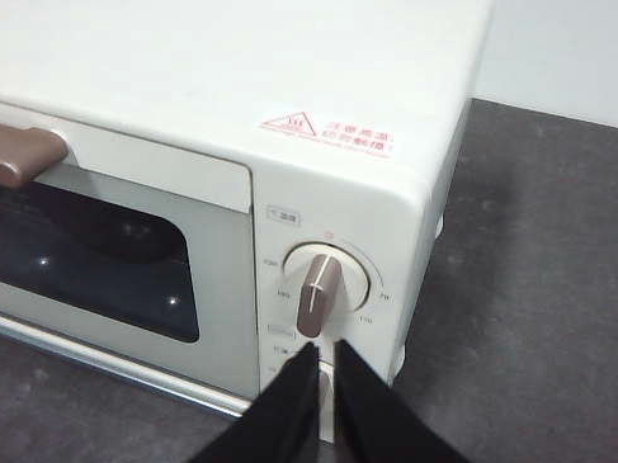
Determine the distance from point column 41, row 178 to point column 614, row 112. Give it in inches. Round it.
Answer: roughly 23 in
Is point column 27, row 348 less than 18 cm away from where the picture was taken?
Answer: no
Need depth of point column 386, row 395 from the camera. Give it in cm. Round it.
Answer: roughly 9 cm
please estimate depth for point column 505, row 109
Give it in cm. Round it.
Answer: roughly 65 cm
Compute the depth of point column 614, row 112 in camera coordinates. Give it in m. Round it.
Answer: roughly 0.62 m
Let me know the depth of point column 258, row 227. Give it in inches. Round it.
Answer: roughly 9 in
